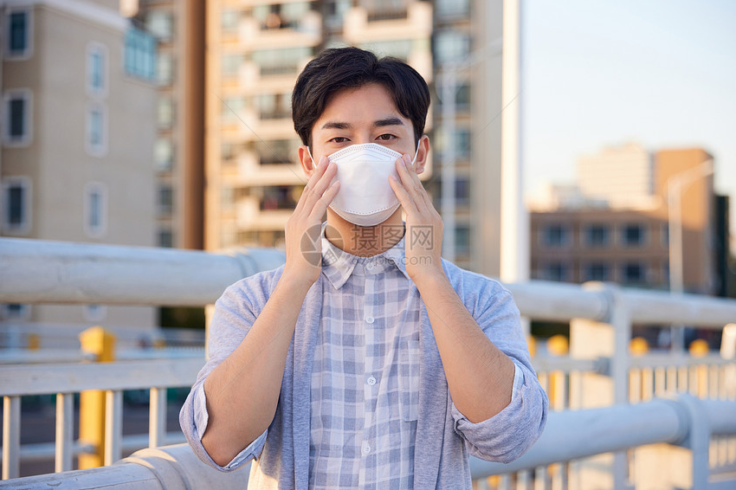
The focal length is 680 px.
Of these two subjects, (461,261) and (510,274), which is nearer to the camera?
(510,274)

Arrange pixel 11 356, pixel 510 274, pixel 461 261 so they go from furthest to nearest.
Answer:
pixel 461 261 > pixel 11 356 > pixel 510 274

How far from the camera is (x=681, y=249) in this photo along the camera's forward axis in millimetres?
53281

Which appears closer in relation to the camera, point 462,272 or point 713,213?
point 462,272

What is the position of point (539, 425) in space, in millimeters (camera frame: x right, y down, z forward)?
(341, 359, 1360)

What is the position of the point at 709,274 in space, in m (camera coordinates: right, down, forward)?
(27.55, 2.41, 55.25)

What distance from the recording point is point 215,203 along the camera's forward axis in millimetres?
39493

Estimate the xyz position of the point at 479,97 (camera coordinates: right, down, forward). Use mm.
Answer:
(559, -742, 3442)

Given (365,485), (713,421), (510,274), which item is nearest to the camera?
(365,485)

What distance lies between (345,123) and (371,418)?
62cm

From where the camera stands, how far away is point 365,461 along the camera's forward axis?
1347mm

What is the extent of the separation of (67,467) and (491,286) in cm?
123

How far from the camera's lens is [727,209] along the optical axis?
198 ft

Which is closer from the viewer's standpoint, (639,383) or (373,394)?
(373,394)

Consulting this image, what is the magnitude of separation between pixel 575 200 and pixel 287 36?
64.8 meters

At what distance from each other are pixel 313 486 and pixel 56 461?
34.7 inches

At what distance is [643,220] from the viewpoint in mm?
55689

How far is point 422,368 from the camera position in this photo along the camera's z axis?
140 centimetres

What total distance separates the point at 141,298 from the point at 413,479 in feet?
2.91

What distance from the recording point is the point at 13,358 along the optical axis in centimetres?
546

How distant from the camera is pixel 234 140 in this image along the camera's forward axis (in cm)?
3616

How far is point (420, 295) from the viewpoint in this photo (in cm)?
145

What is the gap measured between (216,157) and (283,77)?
119 feet
